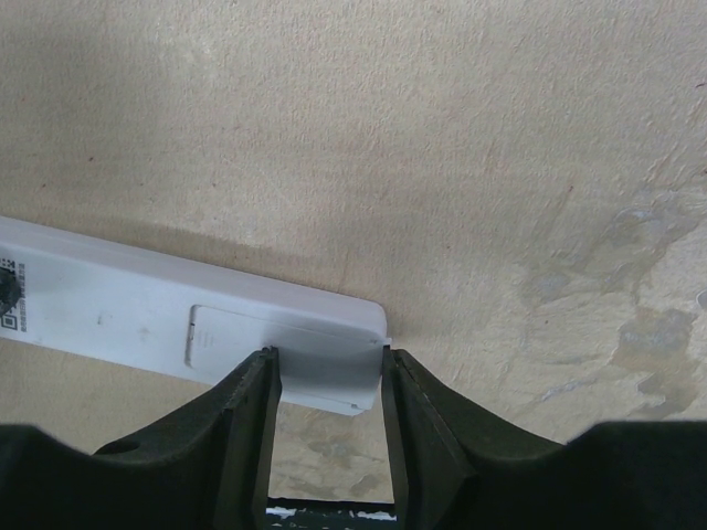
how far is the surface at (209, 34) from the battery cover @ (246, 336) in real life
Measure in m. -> 0.090 meters.
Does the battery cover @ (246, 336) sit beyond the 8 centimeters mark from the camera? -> Yes.
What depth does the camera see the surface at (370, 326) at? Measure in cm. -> 15.0 centimeters.
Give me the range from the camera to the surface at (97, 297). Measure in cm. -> 14.5 centimeters.
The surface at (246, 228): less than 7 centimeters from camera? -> No.
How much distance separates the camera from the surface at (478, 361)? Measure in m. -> 0.175 meters.
